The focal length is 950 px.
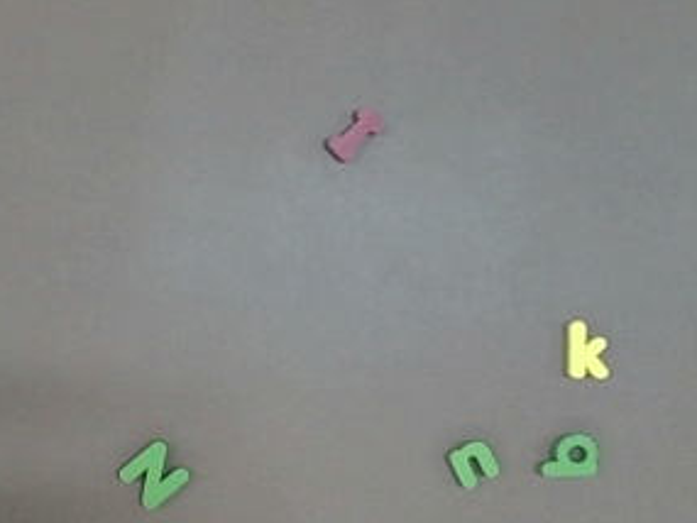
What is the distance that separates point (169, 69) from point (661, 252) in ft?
1.019

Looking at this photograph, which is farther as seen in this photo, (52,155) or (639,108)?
(639,108)

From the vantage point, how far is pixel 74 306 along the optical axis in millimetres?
534

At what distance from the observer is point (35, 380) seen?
20.80 inches

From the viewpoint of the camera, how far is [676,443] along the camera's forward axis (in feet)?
1.939

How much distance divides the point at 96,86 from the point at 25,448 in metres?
0.215

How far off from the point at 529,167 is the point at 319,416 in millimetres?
193

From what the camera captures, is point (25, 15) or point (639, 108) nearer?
point (25, 15)

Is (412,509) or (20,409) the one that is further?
(412,509)

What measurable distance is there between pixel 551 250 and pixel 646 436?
0.409 feet

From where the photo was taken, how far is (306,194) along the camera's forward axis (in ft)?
1.834

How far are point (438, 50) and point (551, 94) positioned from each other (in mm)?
72

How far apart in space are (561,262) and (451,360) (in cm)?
8.8

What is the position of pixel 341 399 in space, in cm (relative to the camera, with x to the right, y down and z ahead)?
(-0.5, 8.1, 55.8)

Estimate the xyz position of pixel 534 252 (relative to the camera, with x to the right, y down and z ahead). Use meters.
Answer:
(0.108, -0.004, 0.580)

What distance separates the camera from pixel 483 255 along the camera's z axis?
0.575 meters

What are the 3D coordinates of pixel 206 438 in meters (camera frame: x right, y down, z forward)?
(-0.083, 0.104, 0.544)

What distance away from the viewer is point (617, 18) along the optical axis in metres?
0.593

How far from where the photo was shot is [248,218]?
55.3cm

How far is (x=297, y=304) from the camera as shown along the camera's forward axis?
1.823ft

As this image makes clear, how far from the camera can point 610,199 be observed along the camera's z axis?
589 mm
